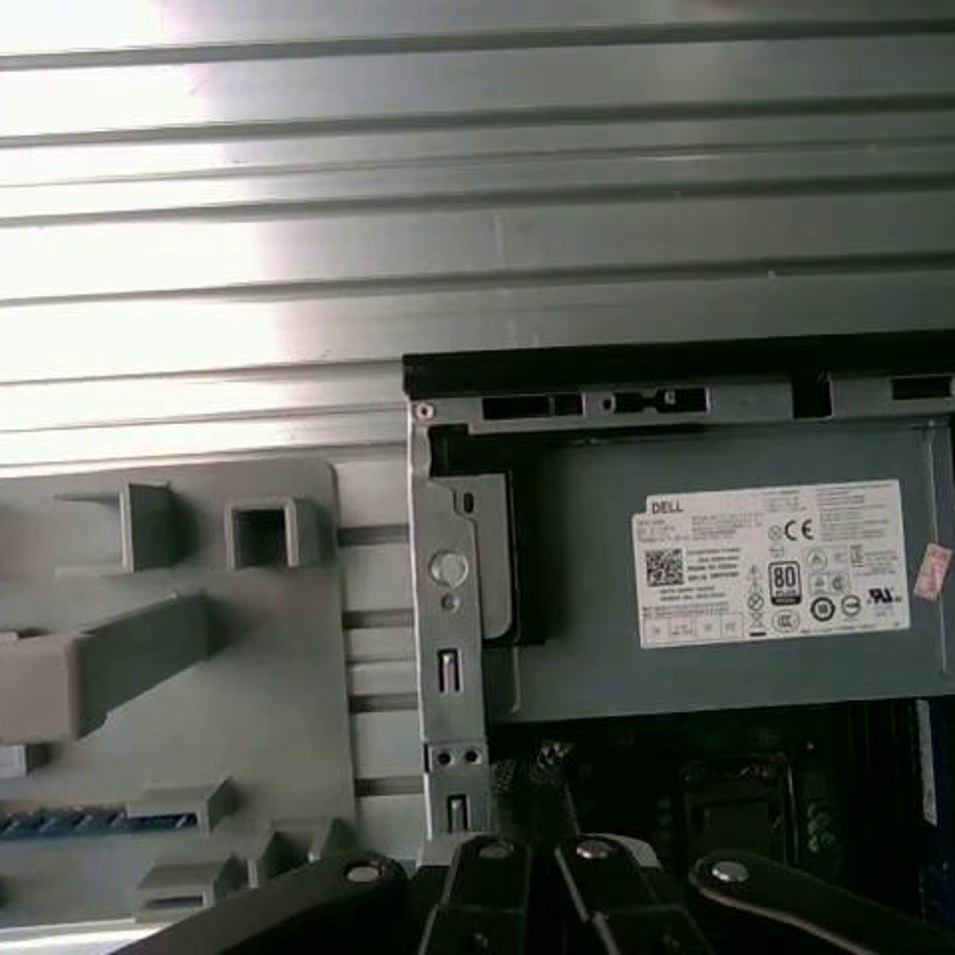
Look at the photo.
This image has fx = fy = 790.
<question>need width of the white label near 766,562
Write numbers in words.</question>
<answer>Forty-two millimetres.</answer>
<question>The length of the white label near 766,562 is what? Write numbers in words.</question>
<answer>Seventy-seven millimetres.</answer>
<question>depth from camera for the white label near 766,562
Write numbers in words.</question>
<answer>Two hundred twenty-one millimetres.</answer>
